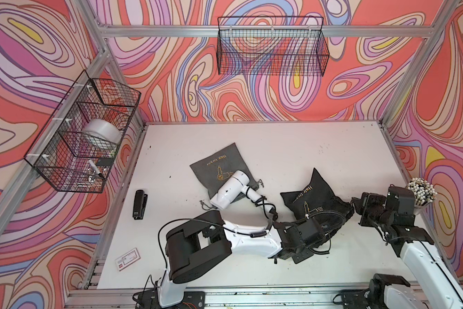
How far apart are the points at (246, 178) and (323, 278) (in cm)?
41.8
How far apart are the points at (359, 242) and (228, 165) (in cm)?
55.9
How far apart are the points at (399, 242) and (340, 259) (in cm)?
28.9
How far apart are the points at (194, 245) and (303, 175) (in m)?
0.641
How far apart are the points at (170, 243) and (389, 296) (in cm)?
54.6
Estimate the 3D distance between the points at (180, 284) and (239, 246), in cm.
13.0
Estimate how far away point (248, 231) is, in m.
0.541
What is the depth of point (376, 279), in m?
0.686
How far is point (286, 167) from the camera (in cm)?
105.7
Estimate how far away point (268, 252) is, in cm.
58.7
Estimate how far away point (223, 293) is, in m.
0.780
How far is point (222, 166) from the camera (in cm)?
104.1
